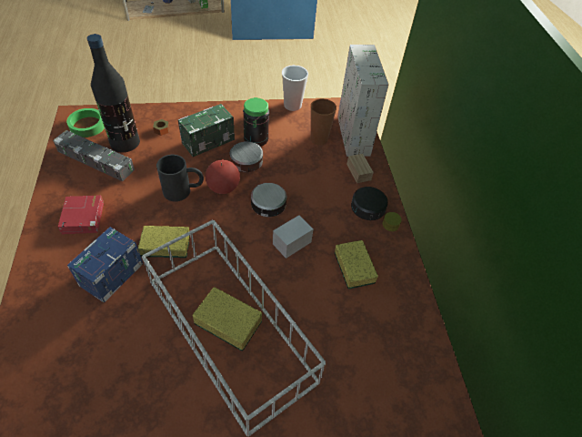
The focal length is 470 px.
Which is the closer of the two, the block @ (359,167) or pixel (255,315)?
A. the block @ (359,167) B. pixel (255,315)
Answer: B
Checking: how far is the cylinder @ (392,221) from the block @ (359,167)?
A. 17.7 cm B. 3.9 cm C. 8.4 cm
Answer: A
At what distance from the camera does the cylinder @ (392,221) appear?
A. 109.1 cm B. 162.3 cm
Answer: A
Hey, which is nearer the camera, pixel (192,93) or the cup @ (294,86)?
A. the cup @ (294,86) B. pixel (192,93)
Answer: A
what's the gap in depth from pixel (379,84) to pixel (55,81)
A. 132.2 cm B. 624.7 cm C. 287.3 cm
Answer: A
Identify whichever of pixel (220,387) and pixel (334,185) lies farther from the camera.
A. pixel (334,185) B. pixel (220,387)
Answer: A
